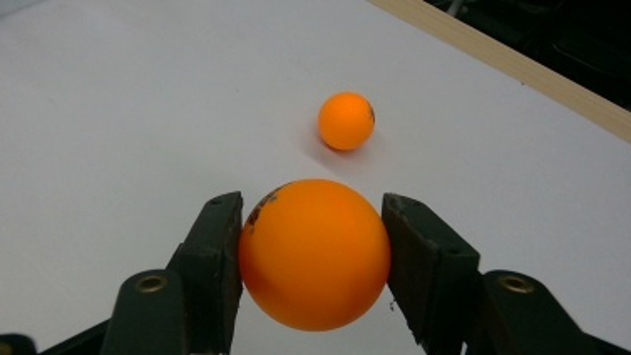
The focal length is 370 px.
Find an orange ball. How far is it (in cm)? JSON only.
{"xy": [313, 253], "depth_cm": 7.4}
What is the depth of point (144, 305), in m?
0.060
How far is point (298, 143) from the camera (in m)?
0.269
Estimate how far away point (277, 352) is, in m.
0.195
